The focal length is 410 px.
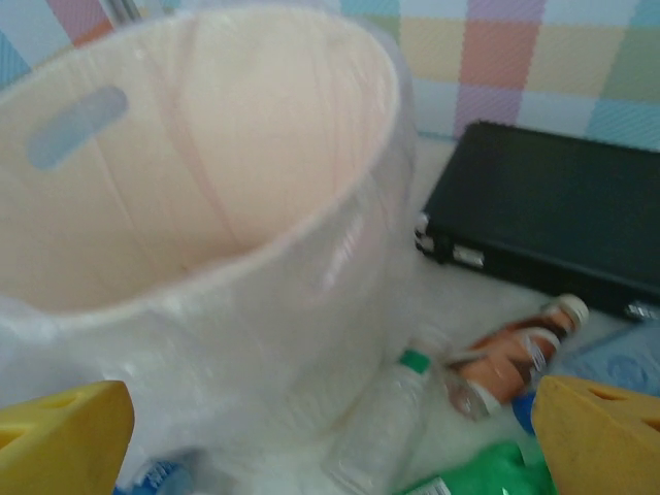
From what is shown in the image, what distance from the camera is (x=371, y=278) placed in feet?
0.639

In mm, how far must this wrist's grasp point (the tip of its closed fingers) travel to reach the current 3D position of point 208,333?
67

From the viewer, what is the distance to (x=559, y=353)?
37.6cm

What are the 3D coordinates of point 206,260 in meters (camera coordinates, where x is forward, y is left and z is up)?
(0.452, 0.132, -0.013)

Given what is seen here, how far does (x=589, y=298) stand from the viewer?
400 millimetres

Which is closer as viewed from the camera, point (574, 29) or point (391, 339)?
point (391, 339)

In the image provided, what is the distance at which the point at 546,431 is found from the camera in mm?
89

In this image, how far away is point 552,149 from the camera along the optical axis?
48.1 cm

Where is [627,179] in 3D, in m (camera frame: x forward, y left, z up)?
(0.435, -0.328, 0.075)

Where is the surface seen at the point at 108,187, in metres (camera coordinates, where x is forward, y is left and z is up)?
(0.335, 0.180, 0.051)

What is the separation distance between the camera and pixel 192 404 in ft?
0.501

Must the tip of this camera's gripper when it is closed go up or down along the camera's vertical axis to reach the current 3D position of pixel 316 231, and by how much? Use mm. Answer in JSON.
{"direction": "up", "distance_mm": 42}

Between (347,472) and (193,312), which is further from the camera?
(347,472)

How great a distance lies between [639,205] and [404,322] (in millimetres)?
270

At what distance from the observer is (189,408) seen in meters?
0.154

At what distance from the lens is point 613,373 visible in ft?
1.073

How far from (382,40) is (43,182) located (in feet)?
0.819

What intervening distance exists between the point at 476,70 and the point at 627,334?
381mm

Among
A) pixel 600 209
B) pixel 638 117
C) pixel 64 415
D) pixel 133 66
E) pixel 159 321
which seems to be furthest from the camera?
pixel 638 117

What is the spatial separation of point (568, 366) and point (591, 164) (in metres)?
0.248

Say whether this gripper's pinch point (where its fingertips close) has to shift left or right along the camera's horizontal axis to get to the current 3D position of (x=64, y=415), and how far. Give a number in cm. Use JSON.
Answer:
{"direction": "left", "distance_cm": 4.9}

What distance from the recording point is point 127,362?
149 mm

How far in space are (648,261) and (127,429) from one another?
1.470 feet

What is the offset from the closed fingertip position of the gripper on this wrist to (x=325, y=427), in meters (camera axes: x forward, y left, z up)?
(0.257, 0.001, -0.120)

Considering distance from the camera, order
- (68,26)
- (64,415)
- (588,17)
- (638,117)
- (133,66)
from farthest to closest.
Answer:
(68,26) > (638,117) > (588,17) > (133,66) > (64,415)

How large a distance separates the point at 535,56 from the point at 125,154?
1.609 ft

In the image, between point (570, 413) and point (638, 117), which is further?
point (638, 117)
